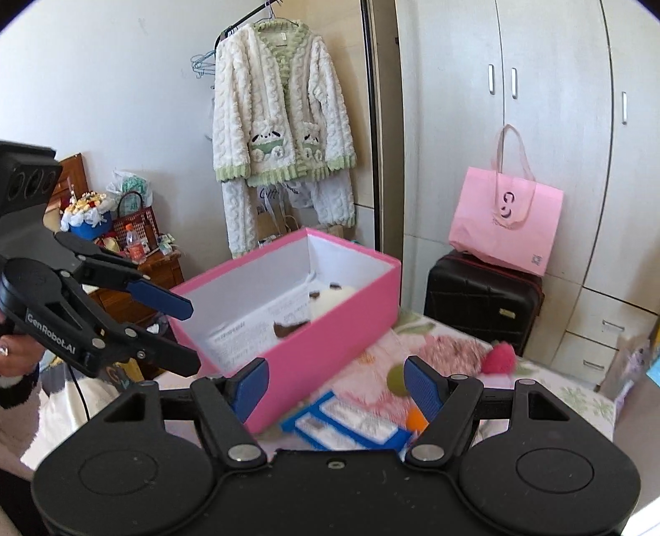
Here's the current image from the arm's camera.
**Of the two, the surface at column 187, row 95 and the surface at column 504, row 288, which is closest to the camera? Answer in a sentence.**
The surface at column 504, row 288 is the nearer one.

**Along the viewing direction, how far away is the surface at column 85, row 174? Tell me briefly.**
107.2 centimeters or so.

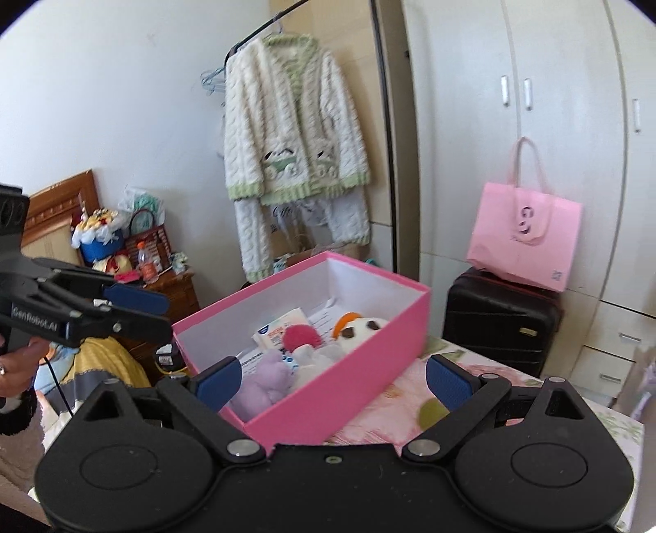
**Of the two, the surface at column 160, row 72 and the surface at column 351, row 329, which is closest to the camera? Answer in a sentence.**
The surface at column 351, row 329 is the nearer one.

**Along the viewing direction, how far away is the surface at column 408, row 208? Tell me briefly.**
127.2 centimeters or so.

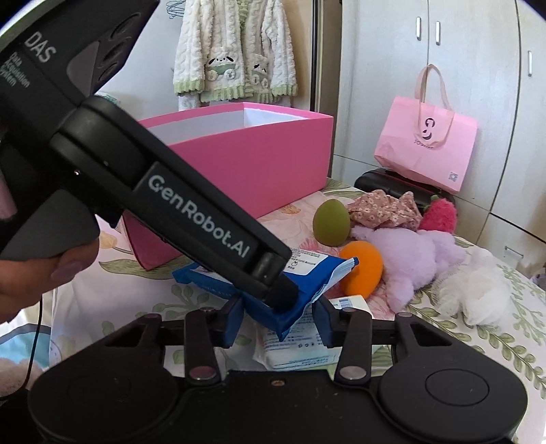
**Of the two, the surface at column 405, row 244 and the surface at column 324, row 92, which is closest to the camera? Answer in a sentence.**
The surface at column 405, row 244 is the nearer one.

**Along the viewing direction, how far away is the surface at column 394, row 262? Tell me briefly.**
20.2 centimeters or so.

